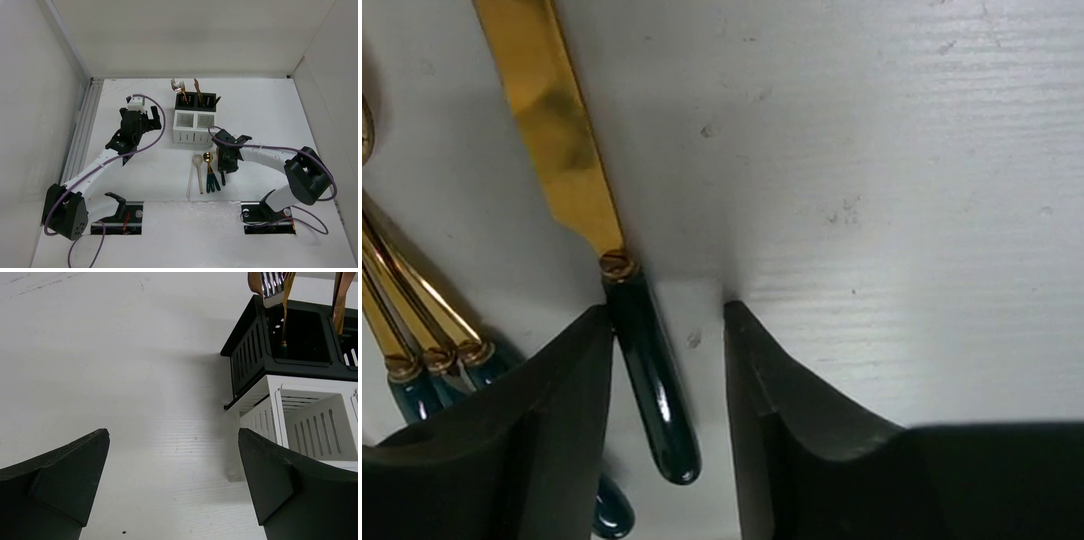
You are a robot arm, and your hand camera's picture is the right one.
Is point <772, 445> more remote from the camera than the knife blade @ <538, 76>? Write 1 for yes and 0 for no.
=> 0
What's the camera depth reading for point <1063, 412> (cm)?
=> 17.5
quick q: point <577, 223> farther from cam than point <762, 22>? Write 1 for yes and 0 for no.
=> 1
Depth check: which is nearer the camera, point <904, 457> or point <406, 251>?
=> point <904, 457>
Point <445, 55> — depth (cm)?
=> 10.4
Based on this photo, what's the distance between point <1063, 412> and the knife blade @ <538, 76> (cm)?
=> 16.1
Using depth, how far is point <762, 22> from point <904, 457> (cm)?
=> 8.5
